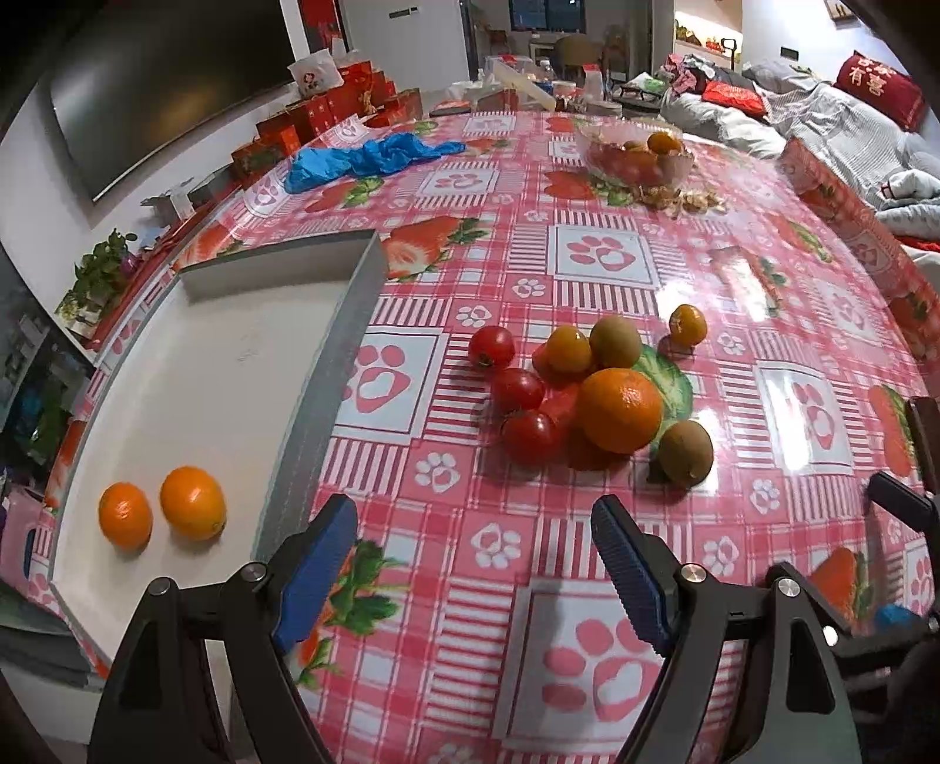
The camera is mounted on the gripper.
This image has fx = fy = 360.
the red cherry tomato seen at (491, 348) width, estimated (meters) ... 0.022
the blue cloth seen at (389, 155)–the white tray seen at (213, 385) distance (meters) ... 0.336
depth of the white tray (meters) ... 0.195
